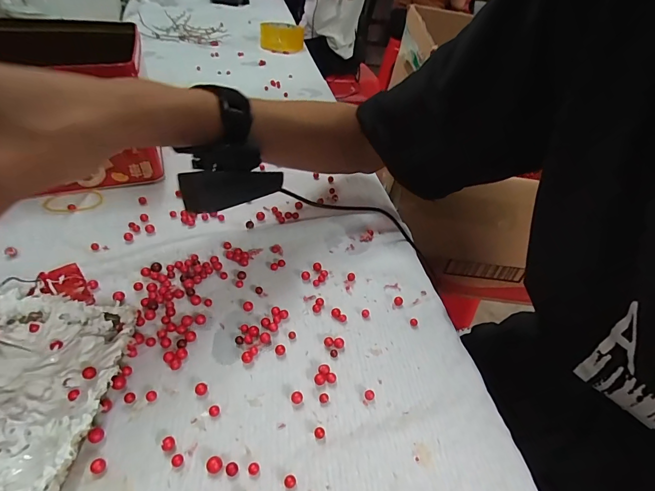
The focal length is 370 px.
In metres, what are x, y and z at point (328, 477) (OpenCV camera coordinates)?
(0.001, 0.132, 0.209)

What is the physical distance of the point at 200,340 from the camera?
270 millimetres

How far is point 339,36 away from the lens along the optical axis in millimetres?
1549

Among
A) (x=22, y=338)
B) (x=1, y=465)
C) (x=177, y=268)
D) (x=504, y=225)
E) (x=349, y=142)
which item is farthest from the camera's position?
(x=504, y=225)

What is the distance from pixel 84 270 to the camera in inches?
11.73

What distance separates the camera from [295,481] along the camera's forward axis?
0.205m

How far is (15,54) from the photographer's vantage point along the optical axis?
17.94 inches

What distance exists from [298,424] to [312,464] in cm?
2.5

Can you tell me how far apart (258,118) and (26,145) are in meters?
0.139

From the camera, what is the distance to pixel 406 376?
0.263 metres

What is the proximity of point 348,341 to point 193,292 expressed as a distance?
0.131 metres

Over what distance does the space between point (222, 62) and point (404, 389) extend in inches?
32.18

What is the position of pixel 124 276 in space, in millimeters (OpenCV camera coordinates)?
(-170, 26, 305)

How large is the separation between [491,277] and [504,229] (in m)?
0.140

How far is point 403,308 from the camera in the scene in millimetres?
309

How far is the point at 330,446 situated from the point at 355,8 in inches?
66.39

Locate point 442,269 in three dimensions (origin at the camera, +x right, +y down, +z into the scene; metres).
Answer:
(0.215, 0.045, 0.686)

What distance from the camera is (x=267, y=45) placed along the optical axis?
0.920m

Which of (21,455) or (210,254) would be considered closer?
(21,455)

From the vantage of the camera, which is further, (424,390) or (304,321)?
(304,321)

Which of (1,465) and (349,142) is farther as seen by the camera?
(349,142)

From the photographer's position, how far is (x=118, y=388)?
235 mm

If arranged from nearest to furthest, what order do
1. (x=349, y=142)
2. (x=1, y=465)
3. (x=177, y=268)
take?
(x=1, y=465)
(x=177, y=268)
(x=349, y=142)
